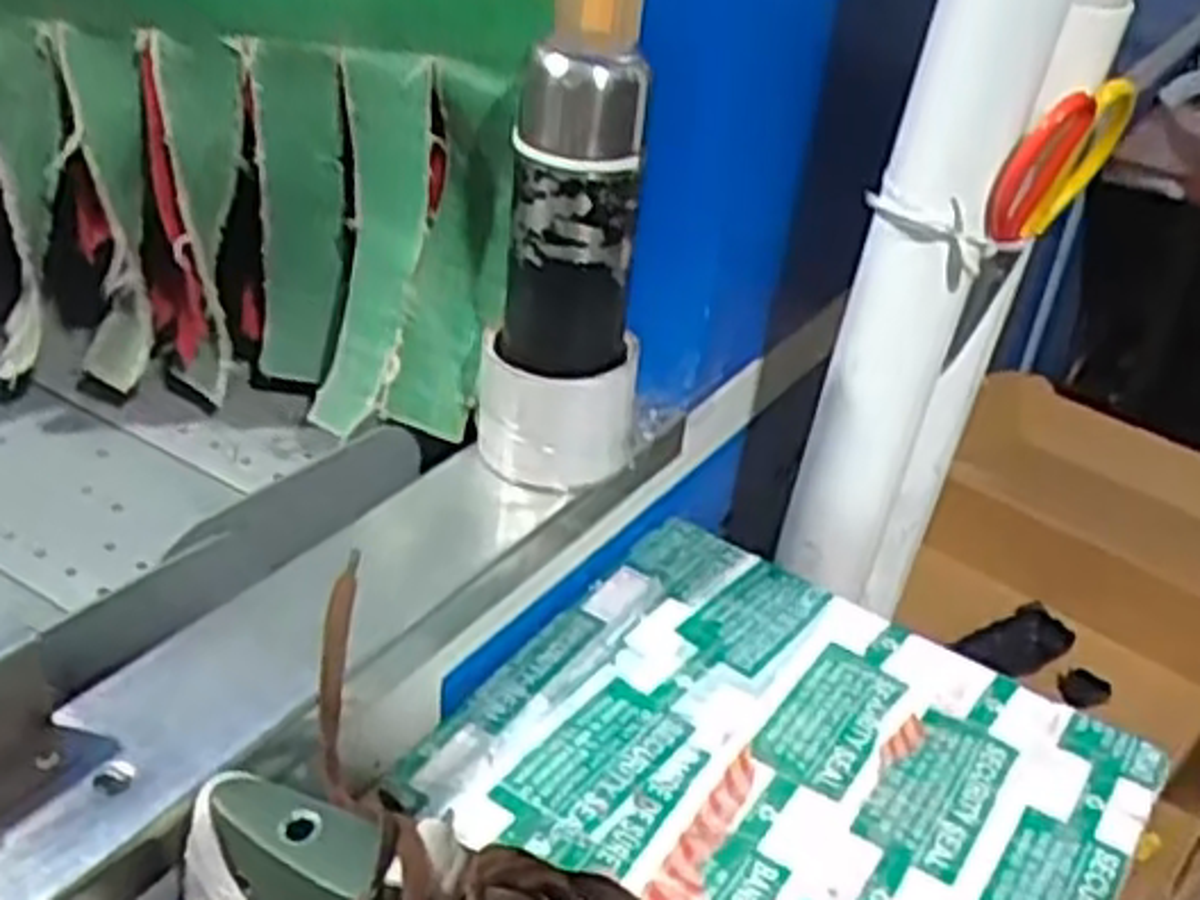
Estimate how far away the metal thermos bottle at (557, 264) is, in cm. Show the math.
Edge pixels: (582, 42), (546, 489)
Real size ~ 24.2 cm
Apparent size = sqrt((582 - 546)**2 + (489 - 42)**2) = 448 px
Focal length ~ 1270 px
Depth = focal length * real size / apparent size = 1270 * 24.2 / 448 = 68.6 cm
